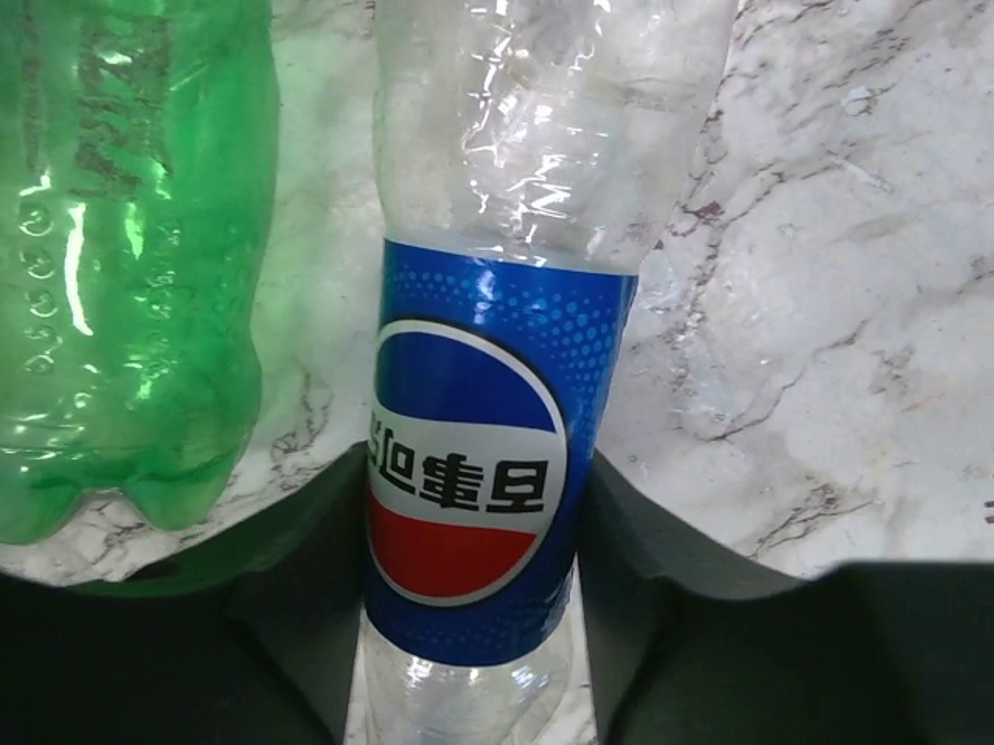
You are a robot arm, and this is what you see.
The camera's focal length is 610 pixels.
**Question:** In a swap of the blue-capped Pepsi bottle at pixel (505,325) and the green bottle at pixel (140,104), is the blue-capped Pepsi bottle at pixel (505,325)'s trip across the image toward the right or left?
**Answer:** Left.

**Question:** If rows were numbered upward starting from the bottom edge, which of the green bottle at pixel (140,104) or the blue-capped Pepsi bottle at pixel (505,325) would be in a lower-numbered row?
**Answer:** The blue-capped Pepsi bottle.

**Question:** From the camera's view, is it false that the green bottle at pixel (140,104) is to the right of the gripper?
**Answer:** Yes.

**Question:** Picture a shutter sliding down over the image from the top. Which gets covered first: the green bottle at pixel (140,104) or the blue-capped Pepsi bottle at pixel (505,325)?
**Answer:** The green bottle.

